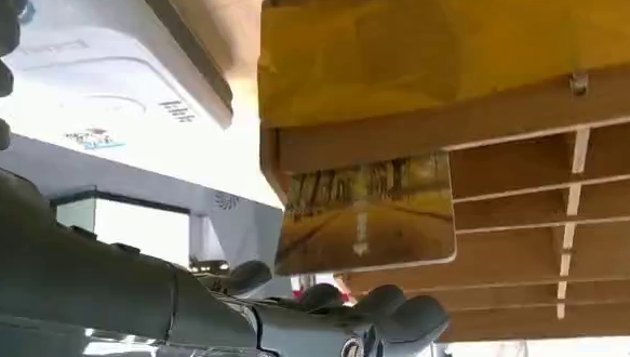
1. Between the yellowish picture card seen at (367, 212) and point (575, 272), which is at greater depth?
Point (575, 272)
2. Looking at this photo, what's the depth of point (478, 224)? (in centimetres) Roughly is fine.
18 centimetres
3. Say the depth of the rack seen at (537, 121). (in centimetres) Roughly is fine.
14 centimetres
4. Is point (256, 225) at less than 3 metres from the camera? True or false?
True
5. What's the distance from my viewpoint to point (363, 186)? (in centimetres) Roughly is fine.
15 centimetres
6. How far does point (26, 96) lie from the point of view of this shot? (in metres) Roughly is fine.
0.19 metres
